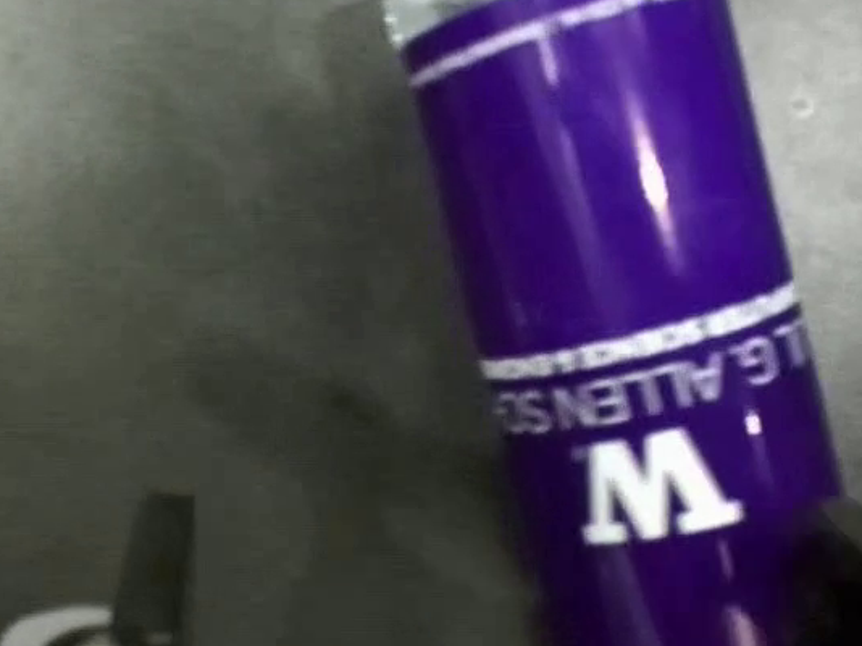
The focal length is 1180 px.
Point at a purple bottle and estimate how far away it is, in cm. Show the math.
Pixel: (630, 241)
Opposite edges: (490, 395), (804, 320)
Size in the image = sqrt((804 - 490)**2 + (395 - 320)**2) = 323 px
Real size ~ 4.5 cm
Distance from the camera = focal length * real size / size in the image = 1180 * 4.5 / 323 = 16.4 cm
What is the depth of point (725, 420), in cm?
16.2
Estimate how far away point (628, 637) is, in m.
0.17
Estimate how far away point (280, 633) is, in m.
0.22
